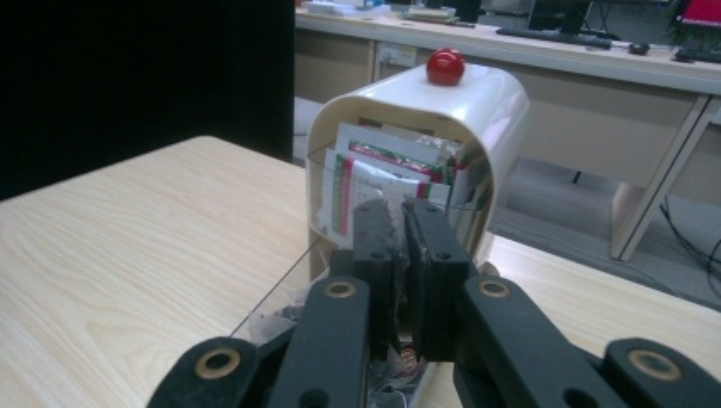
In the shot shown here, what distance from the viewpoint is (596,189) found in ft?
6.806

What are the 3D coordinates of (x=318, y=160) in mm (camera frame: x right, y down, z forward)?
(-28, -30, 255)

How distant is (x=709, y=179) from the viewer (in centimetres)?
128.8

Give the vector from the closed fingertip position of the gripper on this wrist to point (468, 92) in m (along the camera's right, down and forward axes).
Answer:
(0.062, -0.079, 0.127)

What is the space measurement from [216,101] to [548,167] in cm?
193.9

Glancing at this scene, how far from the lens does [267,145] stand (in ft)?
4.914

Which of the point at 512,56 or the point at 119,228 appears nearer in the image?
the point at 119,228

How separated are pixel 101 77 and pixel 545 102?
4.775 feet

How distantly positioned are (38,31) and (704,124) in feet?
6.261

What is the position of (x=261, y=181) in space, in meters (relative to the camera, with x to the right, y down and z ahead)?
(-0.145, -0.033, 0.541)

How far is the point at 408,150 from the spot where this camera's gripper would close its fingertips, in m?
0.130

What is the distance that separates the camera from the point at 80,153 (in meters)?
0.983

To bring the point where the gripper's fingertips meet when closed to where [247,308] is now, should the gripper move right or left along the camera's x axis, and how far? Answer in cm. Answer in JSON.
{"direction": "left", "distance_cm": 11.4}

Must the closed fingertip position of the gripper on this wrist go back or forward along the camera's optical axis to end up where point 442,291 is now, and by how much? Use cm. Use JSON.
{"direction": "back", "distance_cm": 3.4}

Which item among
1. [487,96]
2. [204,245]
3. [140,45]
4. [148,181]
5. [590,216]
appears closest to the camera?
[487,96]

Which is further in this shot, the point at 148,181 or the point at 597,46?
the point at 597,46

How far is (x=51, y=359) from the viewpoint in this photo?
0.294 m

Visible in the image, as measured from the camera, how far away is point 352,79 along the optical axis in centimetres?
176.8

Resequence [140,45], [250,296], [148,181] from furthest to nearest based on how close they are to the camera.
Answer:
[140,45] > [148,181] > [250,296]

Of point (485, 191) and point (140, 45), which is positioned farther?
point (140, 45)

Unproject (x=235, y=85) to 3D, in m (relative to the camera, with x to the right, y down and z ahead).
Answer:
(-0.433, -0.411, 1.285)

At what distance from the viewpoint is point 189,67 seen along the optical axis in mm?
1143

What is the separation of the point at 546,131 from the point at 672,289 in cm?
77.5

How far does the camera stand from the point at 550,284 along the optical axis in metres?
0.399

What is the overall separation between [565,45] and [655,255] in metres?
0.980

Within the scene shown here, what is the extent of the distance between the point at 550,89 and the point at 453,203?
139.8 cm

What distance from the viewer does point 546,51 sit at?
1.322m
